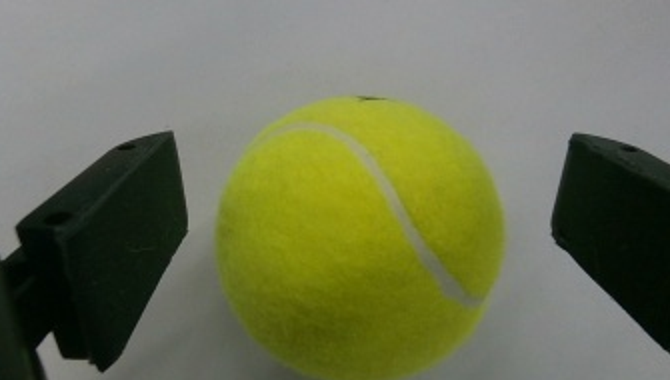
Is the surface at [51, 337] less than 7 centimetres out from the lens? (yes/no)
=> no
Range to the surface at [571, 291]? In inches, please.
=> approx. 5.5 inches
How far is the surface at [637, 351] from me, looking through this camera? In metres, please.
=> approx. 0.138 metres
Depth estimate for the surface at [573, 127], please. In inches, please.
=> approx. 6.1 inches
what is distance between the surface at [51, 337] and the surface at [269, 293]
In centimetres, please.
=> approx. 7.9 centimetres
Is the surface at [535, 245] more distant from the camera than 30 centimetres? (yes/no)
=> no
